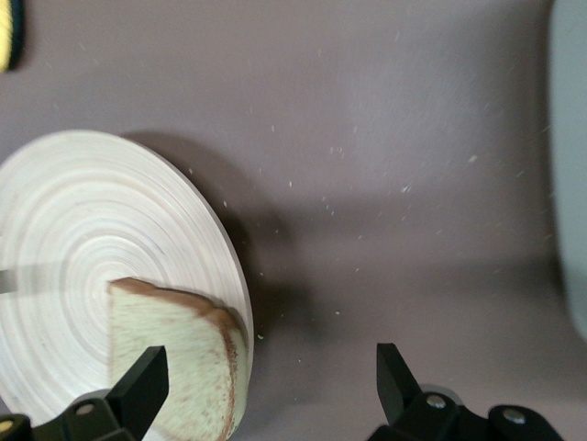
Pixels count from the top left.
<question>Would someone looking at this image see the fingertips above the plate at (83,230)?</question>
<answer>no</answer>
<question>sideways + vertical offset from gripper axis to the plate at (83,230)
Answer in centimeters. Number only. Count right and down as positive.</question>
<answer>-18.6, -3.3</answer>
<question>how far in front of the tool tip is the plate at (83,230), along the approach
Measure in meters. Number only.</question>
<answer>0.172</answer>
